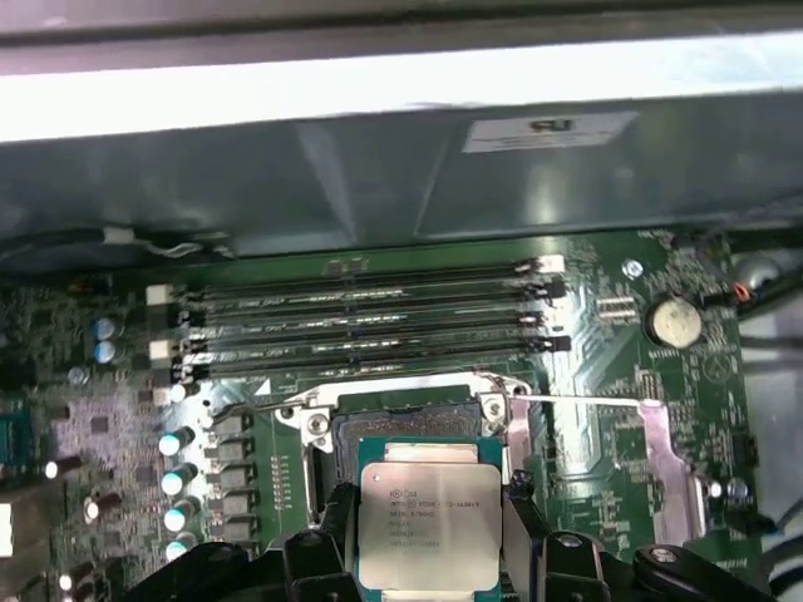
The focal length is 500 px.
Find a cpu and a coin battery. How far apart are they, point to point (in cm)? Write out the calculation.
Cpu: at (429, 521), depth ≈ 15.0 cm
Coin battery: at (674, 322), depth ≈ 20.1 cm
Difference in the image plane ≈ 11.8 cm
Depth difference = 20.1 − 15.0 = 5.1 cm
Total distance = √(difference in the image plane² + depth difference²) = √(11.8² + 5.1²) = 12.9 cm
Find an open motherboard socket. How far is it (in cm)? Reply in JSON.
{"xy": [402, 425], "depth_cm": 19.8}
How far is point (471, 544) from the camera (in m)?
0.149
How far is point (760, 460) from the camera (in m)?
0.220
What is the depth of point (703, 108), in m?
0.087
